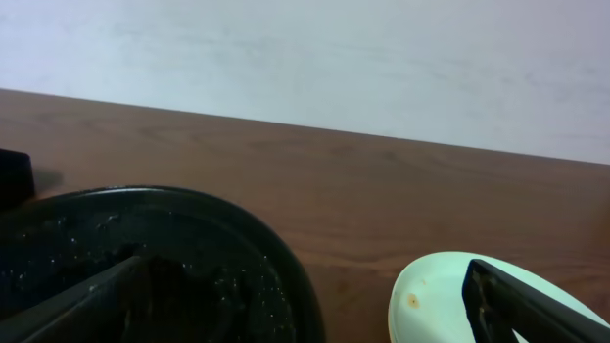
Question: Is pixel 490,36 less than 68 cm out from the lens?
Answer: Yes.

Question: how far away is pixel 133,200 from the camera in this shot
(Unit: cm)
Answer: Approximately 36.1 cm.

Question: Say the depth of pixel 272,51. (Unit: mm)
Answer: 548 mm or so.

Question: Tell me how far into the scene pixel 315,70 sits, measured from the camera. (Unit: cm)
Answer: I'd say 55.8 cm.

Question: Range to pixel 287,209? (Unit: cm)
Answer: Looks like 39.2 cm.

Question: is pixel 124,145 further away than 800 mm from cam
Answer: No.

